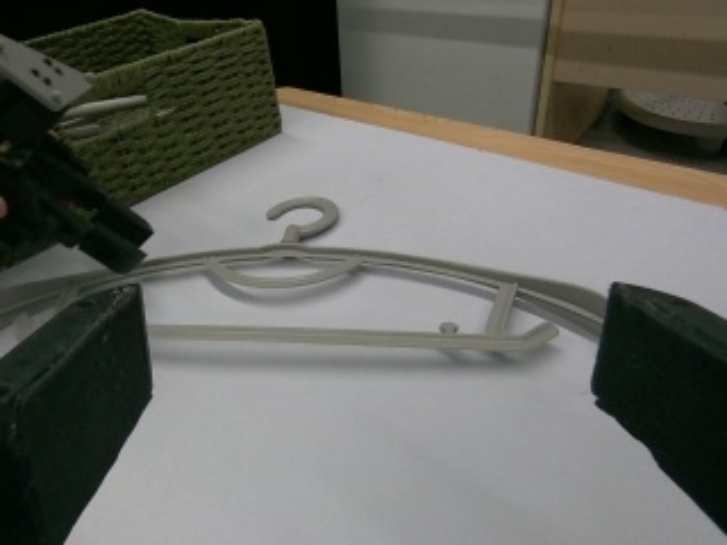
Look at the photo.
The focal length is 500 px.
Question: is the camera less than 70 cm away from the spot at pixel (507, 116)
Answer: no

Question: At what distance from the camera does the spot at pixel (219, 491) appear?
Answer: ~23.1 cm

Question: The spot at pixel (321, 353) or the spot at pixel (537, 62), which one's closer?
Answer: the spot at pixel (321, 353)

Question: The spot at pixel (310, 328) is how far from the camera?
Answer: ~30.8 cm

Question: How far is the spot at pixel (64, 212) from me, looking through this camera?
Answer: ~30.2 cm

